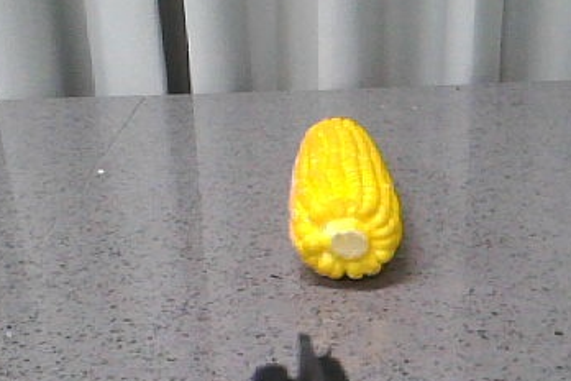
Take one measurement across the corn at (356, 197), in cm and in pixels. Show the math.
Real size ≈ 5.1 cm
Edges: (289, 197), (399, 197)
Apparent size = 399 - 289 = 110 px
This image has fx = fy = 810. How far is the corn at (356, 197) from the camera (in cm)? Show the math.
Distance from the camera = focal length × real size / apparent size = 810 × 5.1 / 110 = 37.6 cm
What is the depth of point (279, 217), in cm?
44.4
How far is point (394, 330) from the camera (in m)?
0.33
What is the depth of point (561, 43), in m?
0.70
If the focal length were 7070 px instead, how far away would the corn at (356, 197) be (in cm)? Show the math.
Distance from the camera = focal length × real size / apparent size = 7070 × 5.1 / 110 = 327.8 cm
